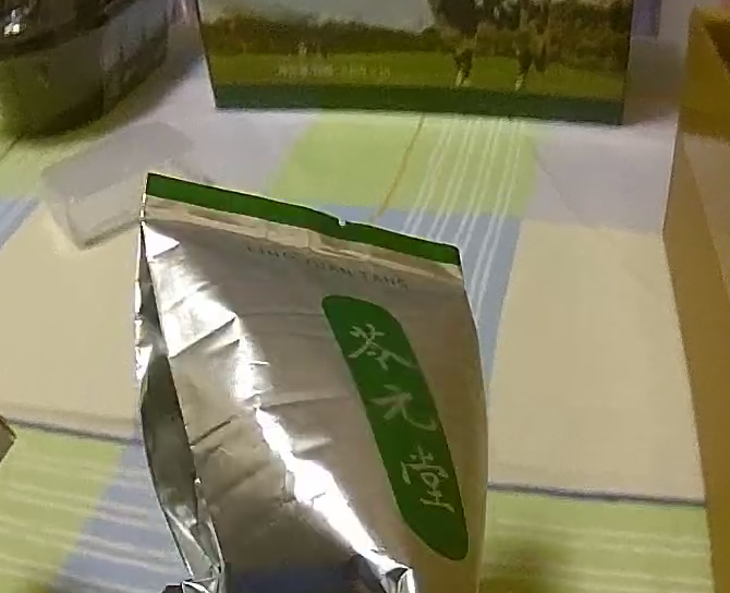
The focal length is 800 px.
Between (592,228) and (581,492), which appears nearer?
(581,492)

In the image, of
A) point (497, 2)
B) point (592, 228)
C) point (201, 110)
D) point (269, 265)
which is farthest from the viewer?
point (201, 110)

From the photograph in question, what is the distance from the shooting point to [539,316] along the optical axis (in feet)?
1.162

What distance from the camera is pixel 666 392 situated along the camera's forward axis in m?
0.316

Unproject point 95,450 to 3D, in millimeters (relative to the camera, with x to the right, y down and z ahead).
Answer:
(-109, 61, 312)

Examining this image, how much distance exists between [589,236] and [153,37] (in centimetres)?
35.2

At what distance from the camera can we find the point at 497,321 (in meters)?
0.354

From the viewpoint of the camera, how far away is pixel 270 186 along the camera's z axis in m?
0.449

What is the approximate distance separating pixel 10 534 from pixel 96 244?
183 mm

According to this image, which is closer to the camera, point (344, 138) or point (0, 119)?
point (344, 138)

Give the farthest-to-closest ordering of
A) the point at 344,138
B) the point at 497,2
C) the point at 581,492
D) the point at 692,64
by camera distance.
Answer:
1. the point at 344,138
2. the point at 497,2
3. the point at 692,64
4. the point at 581,492

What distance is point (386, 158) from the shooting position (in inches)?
18.26

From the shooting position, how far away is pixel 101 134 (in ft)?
1.700

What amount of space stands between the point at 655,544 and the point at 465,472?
172 millimetres

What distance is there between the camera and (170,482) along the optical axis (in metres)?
0.130

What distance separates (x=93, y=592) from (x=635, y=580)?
0.620ft

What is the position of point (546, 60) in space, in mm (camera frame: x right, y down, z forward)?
(107, -142, 462)

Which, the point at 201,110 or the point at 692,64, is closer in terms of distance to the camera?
the point at 692,64

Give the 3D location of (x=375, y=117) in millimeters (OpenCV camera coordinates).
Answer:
(7, -113, 502)

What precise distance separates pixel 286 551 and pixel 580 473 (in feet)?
0.660

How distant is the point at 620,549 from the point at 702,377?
7.7 centimetres

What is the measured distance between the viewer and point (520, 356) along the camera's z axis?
33.6 cm

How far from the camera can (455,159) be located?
18.04 inches
